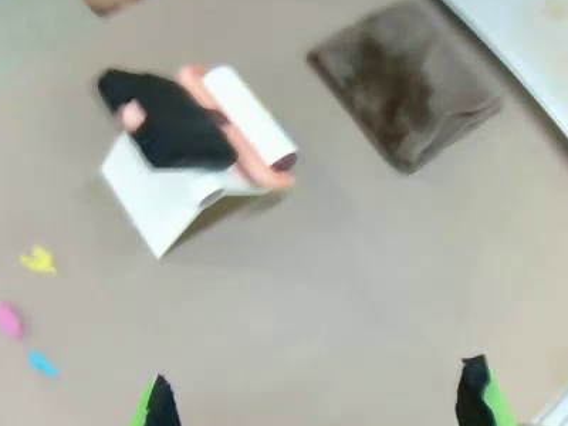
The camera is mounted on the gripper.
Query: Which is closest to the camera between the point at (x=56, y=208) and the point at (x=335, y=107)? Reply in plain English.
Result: That's the point at (x=56, y=208).
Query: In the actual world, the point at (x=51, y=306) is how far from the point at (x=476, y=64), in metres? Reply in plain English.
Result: Looks like 0.511 m.
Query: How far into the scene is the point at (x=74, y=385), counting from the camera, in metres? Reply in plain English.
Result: Roughly 0.392 m from the viewpoint.
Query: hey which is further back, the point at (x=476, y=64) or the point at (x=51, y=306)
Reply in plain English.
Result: The point at (x=476, y=64) is farther.
